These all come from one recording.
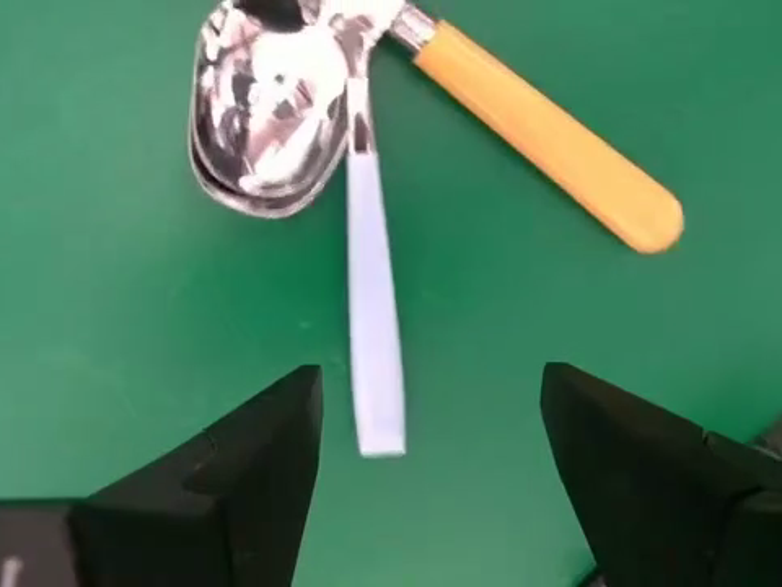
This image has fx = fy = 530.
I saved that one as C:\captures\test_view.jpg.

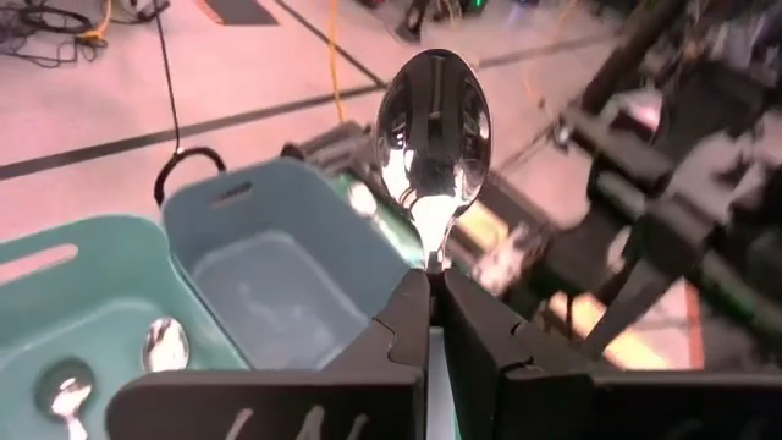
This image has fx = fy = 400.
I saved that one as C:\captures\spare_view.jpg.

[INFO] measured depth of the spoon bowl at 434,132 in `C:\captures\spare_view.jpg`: 10.3 centimeters.
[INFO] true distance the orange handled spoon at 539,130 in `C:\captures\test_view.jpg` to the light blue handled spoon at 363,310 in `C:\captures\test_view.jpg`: 7.0 centimeters.
